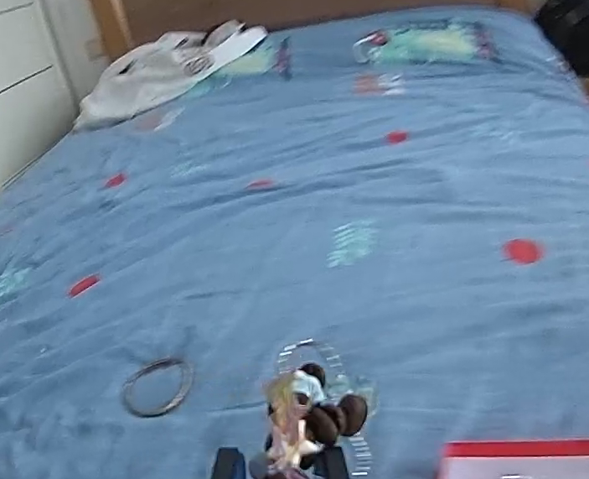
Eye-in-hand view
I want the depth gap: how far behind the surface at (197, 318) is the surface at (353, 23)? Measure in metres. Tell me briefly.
Roughly 0.928 m farther from the camera.
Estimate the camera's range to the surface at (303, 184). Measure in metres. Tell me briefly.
Approximately 0.762 m.
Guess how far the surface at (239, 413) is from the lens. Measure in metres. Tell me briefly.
Close to 0.412 m.
